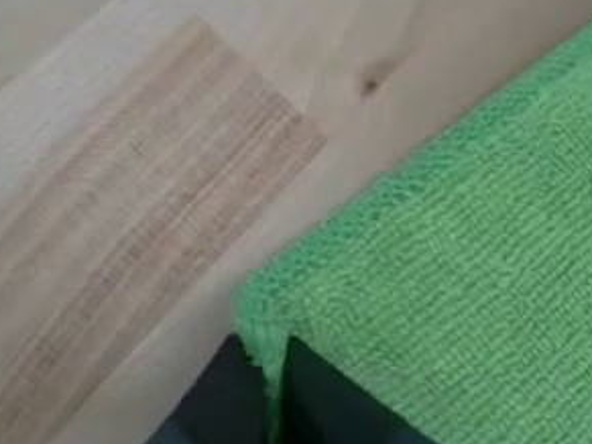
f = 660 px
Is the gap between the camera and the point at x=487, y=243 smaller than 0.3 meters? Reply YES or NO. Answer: YES
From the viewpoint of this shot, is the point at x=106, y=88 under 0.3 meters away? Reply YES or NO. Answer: YES
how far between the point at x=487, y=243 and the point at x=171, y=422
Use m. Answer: ~0.073 meters
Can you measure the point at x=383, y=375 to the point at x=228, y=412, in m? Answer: ~0.041 meters
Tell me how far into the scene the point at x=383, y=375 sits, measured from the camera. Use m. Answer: ~0.113 meters
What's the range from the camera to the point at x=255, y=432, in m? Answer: ~0.076 meters
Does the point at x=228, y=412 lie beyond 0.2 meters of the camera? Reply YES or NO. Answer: NO
